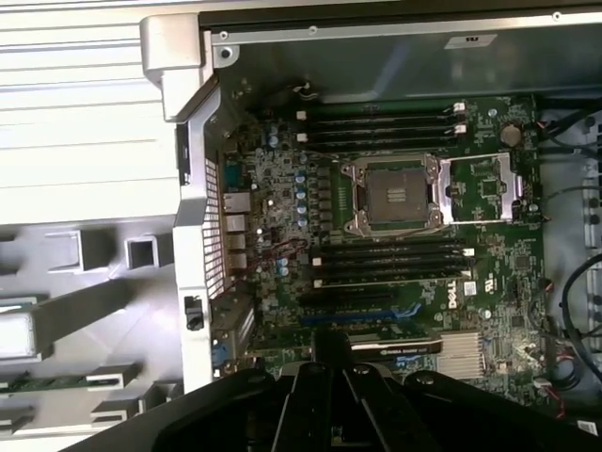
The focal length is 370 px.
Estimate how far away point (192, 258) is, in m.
0.208
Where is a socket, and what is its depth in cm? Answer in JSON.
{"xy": [394, 195], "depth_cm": 35.5}
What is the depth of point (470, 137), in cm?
35.7
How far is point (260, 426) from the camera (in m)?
0.104
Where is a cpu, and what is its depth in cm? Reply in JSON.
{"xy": [14, 335], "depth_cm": 23.6}
